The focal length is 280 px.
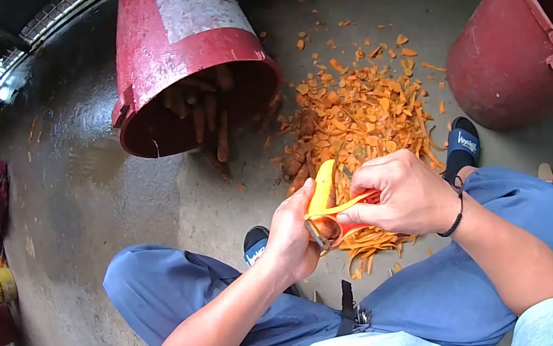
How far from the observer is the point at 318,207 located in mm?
341

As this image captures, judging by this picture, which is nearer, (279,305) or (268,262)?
(268,262)

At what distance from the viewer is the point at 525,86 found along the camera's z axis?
0.40 metres

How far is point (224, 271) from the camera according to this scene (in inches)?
19.80

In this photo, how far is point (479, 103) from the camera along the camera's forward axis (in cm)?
61.9

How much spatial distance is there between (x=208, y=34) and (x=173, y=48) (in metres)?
0.08

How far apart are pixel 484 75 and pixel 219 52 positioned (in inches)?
25.19

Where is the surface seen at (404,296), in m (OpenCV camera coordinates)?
(0.213, 0.216, 0.405)

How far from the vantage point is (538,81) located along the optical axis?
35.2 centimetres

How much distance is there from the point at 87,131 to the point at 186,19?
810 mm

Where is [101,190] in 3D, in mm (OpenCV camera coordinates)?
(-725, 70, 967)

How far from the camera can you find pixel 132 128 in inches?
31.18

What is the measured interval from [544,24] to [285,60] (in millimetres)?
763

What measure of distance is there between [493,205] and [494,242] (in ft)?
0.47

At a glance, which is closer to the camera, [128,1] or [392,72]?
[128,1]

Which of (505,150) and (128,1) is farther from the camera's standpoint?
(505,150)

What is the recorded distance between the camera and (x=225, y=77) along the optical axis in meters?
0.82

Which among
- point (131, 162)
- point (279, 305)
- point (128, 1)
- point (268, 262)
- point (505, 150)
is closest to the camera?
point (268, 262)

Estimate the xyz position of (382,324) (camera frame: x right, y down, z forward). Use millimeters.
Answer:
(165, 252, 382)

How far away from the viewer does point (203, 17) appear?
1.766 feet

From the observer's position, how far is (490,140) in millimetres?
682

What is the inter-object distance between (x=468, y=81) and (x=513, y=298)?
0.63 m

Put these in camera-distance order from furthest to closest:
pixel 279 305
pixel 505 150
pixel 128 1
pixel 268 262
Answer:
pixel 505 150
pixel 128 1
pixel 279 305
pixel 268 262
